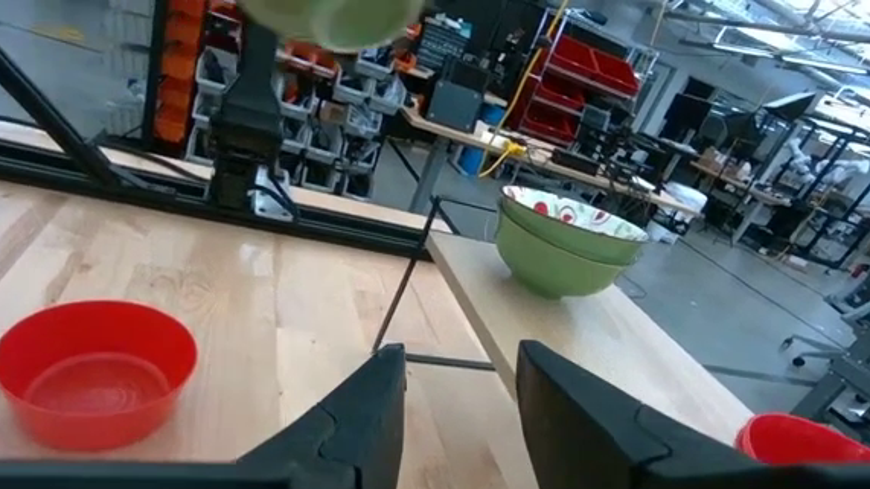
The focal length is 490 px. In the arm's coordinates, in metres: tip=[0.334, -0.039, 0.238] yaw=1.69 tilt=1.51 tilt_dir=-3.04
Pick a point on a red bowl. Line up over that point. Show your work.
Red bowl: pixel (95, 373)
Going straight down, the gripper lands: below the picture
Error right in the picture ≈ -0.190 m
Error up in the picture ≈ 0.211 m
Picture right, in the arm's axes = (cos(yaw), sin(yaw)) = (cos(1.69), sin(1.69)) = (-0.119, 0.993)
Picture up, in the arm's axes = (-sin(yaw), cos(yaw)) = (-0.993, -0.119)
Move = error right · picture right + error up · picture up = -0.190 · (-0.119, 0.993) + 0.211 · (-0.993, -0.119) = (-0.187, -0.214) m
Target = tip + move = (0.334, -0.039) + (-0.187, -0.214) = (0.147, -0.253) m
Distance to move = √((-0.187)² + (-0.214)²) = 0.284 m
Lined up before moving (within 0.02 m)? 0.284 ≥ 0.02, so no
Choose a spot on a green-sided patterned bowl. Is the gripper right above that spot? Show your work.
Green-sided patterned bowl: pixel (573, 241)
Going straight down, the gripper lands: below the picture
Error right in the picture ≈ 0.111 m
Error up in the picture ≈ 0.222 m
Picture right, in the arm's axes = (cos(yaw), sin(yaw)) = (cos(1.69), sin(1.69)) = (-0.119, 0.993)
Picture up, in the arm's axes = (-sin(yaw), cos(yaw)) = (-0.993, -0.119)
Move = error right · picture right + error up · picture up = 0.111 · (-0.119, 0.993) + 0.222 · (-0.993, -0.119) = (-0.234, 0.084) m
Target = tip + move = (0.334, -0.039) + (-0.234, 0.084) = (0.100, 0.045) m
Distance to move = √((-0.234)² + 0.084²) = 0.249 m
Lined up (within 0.02 m)? 0.249 ≥ 0.02, so no
